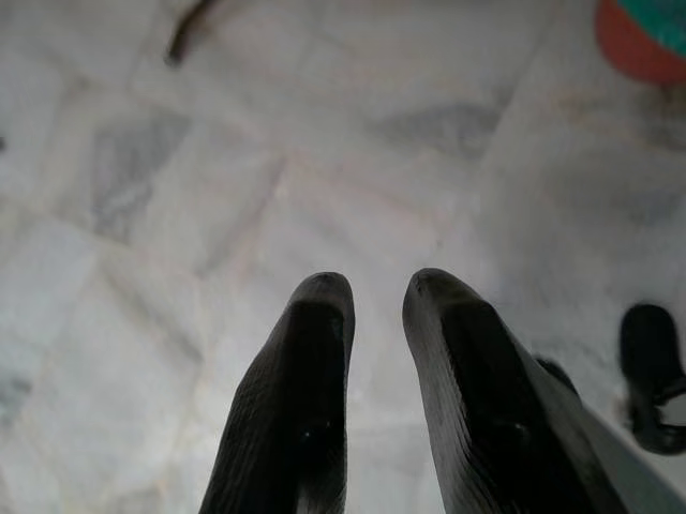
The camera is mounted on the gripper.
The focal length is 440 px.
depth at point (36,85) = 821 mm
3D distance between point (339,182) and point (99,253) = 441 mm
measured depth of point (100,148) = 788 mm
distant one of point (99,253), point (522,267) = point (99,253)
